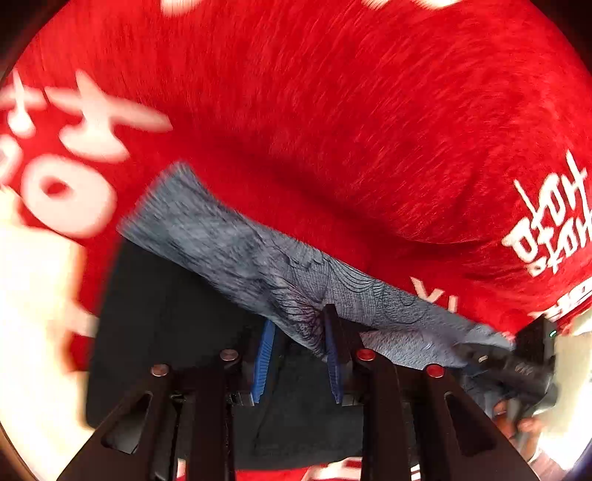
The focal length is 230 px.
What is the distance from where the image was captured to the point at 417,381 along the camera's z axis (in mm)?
73

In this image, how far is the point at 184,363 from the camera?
0.143 metres

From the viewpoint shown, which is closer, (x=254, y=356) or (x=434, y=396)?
(x=434, y=396)

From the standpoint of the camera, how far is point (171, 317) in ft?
0.490

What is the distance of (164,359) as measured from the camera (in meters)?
0.139

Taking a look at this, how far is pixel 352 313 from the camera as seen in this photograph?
7.50 inches

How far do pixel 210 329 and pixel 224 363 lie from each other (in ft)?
0.271

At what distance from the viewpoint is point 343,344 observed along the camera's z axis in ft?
0.318

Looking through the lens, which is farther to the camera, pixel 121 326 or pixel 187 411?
pixel 121 326

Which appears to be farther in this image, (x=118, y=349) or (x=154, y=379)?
(x=118, y=349)

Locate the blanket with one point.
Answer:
(333,111)

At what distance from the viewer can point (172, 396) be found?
64 millimetres

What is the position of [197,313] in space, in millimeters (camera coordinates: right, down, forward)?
(-75, 48, 157)

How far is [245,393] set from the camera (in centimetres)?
7.8

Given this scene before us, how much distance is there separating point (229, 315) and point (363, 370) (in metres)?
0.115

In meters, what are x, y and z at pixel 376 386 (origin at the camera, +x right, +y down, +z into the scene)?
(0.029, 0.050, 0.068)

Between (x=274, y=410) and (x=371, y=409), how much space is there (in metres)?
0.137
